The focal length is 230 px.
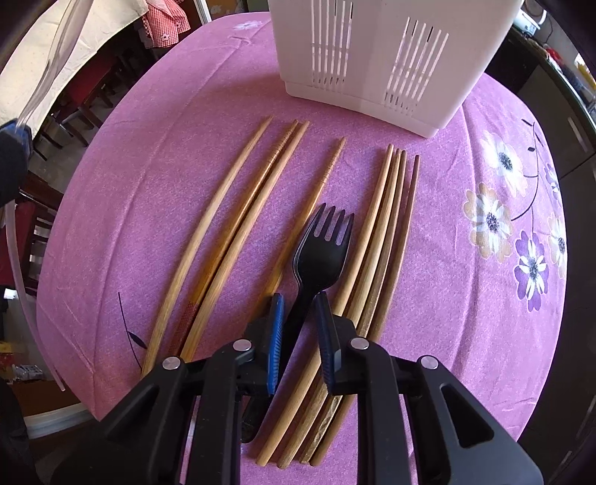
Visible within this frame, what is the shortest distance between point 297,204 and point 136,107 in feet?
0.761

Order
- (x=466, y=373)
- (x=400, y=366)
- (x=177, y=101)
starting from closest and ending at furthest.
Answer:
(x=400, y=366), (x=466, y=373), (x=177, y=101)

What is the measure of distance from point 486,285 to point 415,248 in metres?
0.069

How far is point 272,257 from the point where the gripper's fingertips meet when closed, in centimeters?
3.3

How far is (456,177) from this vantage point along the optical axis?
0.140 metres

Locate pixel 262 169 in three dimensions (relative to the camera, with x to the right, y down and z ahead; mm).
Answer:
(-22, -50, 145)

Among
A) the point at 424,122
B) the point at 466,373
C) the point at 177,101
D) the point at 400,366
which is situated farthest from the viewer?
the point at 177,101

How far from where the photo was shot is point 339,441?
10.6 cm

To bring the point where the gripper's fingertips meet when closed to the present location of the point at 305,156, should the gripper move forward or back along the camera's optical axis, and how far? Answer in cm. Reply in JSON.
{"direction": "forward", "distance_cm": 1.9}

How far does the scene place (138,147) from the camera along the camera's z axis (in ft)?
0.536

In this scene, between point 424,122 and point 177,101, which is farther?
point 177,101

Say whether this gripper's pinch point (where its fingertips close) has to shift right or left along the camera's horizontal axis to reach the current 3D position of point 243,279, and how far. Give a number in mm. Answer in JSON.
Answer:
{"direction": "left", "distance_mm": 32}

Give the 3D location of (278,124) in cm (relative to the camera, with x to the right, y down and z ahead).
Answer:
(-1.3, -9.2, 15.7)

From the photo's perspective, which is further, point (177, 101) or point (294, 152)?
point (177, 101)

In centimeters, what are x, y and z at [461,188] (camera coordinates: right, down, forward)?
(12.6, -4.4, 13.8)

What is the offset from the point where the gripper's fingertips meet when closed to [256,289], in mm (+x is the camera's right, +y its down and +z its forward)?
(-24, -12, 1)

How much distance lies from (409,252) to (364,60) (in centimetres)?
12.5

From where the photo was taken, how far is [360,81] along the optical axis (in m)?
0.123

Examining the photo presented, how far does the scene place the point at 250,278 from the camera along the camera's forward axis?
13.2cm

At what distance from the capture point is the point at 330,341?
0.256 ft

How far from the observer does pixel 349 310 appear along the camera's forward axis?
0.123 m

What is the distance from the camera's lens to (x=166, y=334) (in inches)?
4.99

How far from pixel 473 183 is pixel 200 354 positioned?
0.770 feet

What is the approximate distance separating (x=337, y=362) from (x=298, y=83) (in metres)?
0.181

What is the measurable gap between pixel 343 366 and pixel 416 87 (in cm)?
16.0

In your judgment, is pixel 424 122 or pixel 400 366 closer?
pixel 400 366

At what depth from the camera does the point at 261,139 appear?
0.154m
